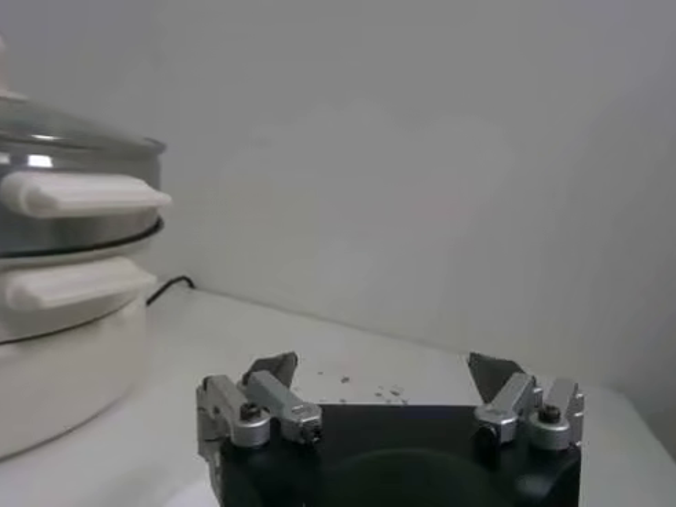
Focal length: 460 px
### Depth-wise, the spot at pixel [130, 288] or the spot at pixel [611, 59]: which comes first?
It's the spot at pixel [130, 288].

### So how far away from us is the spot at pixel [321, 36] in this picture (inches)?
The depth is 23.6 inches.

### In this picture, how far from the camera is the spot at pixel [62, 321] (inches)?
About 12.5 inches.

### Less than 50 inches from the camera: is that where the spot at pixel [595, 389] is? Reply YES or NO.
YES

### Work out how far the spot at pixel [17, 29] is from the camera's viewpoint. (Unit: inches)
Roughly 28.2 inches.

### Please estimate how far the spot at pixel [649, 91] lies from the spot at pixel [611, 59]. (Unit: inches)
Straight line: 2.2 inches.

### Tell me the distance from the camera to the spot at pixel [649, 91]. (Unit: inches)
19.9 inches or so.

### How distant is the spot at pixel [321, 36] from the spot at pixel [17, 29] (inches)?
Best guess: 18.9 inches.

